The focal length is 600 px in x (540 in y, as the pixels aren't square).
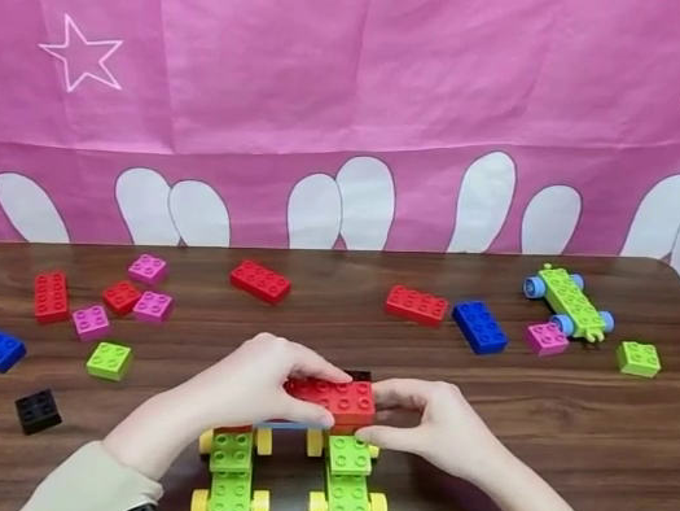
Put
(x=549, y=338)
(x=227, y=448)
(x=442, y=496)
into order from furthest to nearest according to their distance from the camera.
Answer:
1. (x=549, y=338)
2. (x=442, y=496)
3. (x=227, y=448)

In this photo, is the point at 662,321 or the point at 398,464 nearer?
the point at 398,464

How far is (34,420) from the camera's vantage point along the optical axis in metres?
0.506

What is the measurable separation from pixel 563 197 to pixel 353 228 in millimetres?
246

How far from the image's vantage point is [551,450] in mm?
568

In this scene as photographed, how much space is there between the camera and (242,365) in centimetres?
41.5

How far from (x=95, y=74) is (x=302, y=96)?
0.196 m

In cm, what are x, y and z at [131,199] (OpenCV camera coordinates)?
(-23.7, -7.1, 66.2)

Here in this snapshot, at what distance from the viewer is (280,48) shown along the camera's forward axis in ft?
1.762

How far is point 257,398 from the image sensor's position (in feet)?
1.342

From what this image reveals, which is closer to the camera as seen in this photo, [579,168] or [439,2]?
[439,2]

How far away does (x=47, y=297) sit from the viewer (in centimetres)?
61.3

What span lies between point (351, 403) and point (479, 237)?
0.363 m

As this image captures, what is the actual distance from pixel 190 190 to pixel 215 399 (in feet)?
1.118

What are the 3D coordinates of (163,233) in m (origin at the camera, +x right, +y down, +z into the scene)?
(-0.213, -0.029, 0.705)

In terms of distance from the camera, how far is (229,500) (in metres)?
0.461

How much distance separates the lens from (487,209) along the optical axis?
0.726 meters

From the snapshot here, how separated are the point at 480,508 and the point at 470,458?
0.103 metres

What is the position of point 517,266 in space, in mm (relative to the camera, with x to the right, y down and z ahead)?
(225, 16, 784)

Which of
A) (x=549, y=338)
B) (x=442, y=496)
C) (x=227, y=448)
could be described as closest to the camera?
(x=227, y=448)

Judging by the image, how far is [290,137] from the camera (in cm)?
62.6

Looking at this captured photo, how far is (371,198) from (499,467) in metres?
0.362

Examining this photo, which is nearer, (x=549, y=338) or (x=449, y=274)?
(x=549, y=338)
